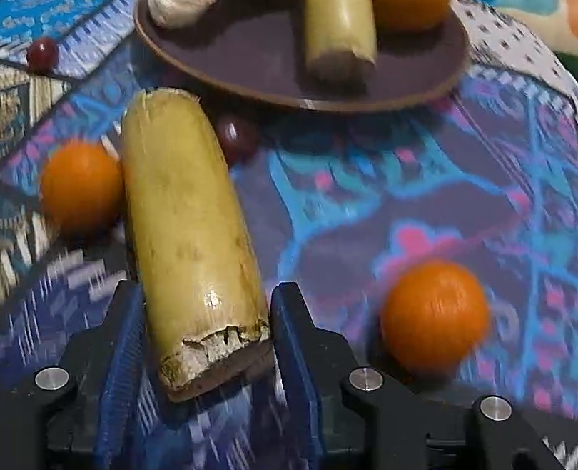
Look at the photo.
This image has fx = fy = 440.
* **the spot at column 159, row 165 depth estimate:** 14.0 cm.
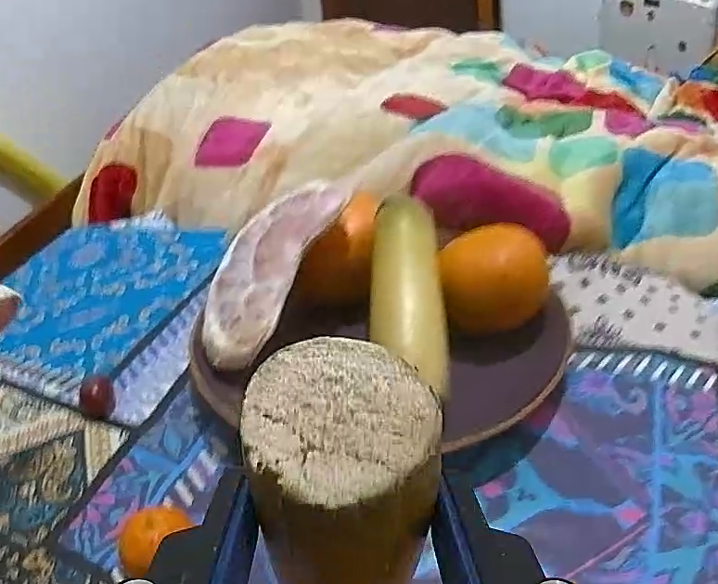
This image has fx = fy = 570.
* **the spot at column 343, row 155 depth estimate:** 62.6 cm.
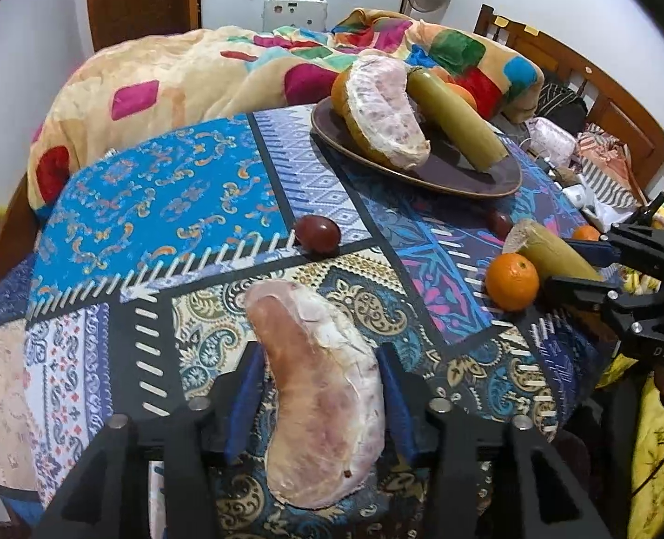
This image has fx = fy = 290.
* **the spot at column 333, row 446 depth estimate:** 8.5 cm.
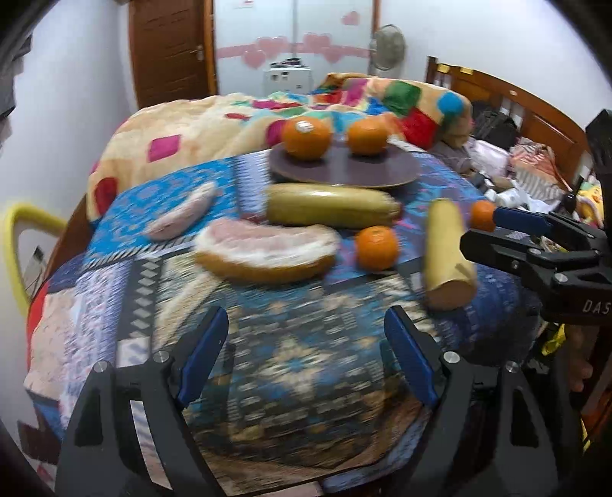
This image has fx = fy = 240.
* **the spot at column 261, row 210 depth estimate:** 22.8 cm.
